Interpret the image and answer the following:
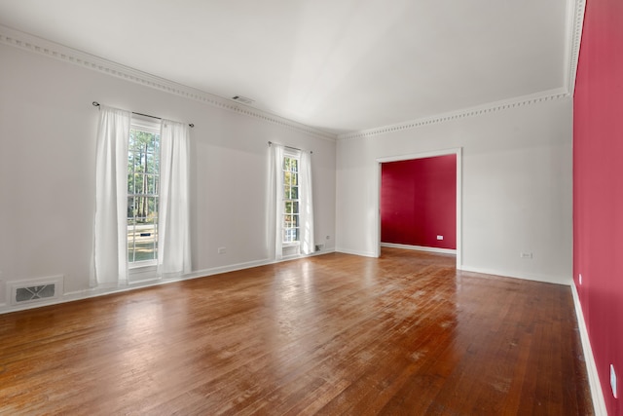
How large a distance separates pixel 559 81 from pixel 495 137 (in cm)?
116

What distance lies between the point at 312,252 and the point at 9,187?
17.2 feet

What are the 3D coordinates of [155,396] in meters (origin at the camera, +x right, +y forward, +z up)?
(-0.99, 1.82, -1.20)

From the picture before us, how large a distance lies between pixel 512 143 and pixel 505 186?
75cm

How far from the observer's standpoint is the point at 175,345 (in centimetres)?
250

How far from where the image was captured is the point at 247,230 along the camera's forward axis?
5.61m

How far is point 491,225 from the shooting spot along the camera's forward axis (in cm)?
520

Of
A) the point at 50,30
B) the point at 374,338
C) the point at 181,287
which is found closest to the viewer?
the point at 374,338

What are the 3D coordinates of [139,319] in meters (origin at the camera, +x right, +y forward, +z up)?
(-1.85, 3.08, -1.19)

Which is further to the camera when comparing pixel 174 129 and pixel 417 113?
pixel 417 113

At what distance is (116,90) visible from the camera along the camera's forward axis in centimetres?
399

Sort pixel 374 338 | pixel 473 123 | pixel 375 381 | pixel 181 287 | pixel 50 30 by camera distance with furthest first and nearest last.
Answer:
pixel 473 123 → pixel 181 287 → pixel 50 30 → pixel 374 338 → pixel 375 381

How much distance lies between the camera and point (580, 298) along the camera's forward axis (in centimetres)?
318

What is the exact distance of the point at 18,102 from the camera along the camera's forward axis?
10.8 ft

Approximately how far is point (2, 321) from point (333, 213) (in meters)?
6.12

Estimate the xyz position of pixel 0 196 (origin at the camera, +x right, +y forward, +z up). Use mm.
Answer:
(-3442, 3168, 129)

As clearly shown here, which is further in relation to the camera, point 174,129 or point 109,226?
point 174,129

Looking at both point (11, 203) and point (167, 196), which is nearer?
point (11, 203)

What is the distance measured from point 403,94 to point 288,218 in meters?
3.47

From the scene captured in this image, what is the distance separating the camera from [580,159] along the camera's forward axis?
127 inches

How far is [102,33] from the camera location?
10.6 ft

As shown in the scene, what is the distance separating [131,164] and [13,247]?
5.41 ft

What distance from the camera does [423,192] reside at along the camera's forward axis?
809cm
